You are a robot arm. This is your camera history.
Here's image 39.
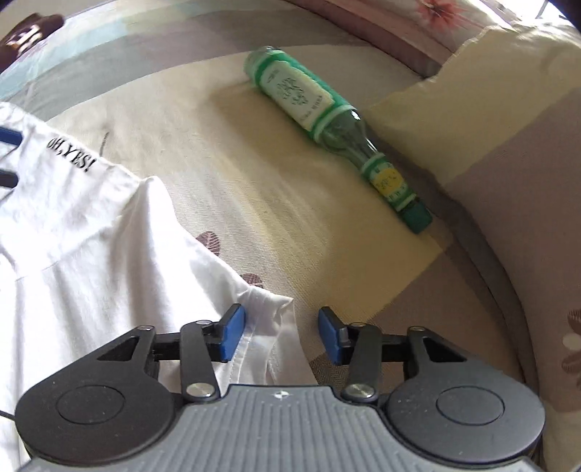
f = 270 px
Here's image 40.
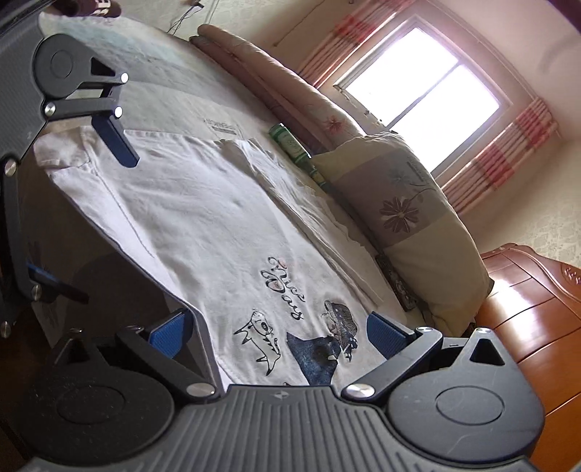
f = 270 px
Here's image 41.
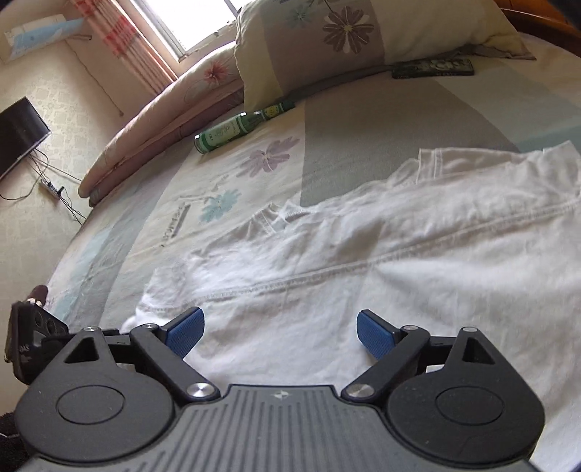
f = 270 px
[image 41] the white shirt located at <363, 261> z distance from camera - 19 centimetres
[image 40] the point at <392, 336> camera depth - 10 centimetres
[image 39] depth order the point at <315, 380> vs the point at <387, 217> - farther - The point at <387, 217>
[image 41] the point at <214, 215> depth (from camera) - 38 centimetres
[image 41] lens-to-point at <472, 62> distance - 32 centimetres
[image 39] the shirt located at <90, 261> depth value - 14 centimetres
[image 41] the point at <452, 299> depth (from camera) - 13 centimetres
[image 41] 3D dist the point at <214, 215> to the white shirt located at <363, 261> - 25 centimetres
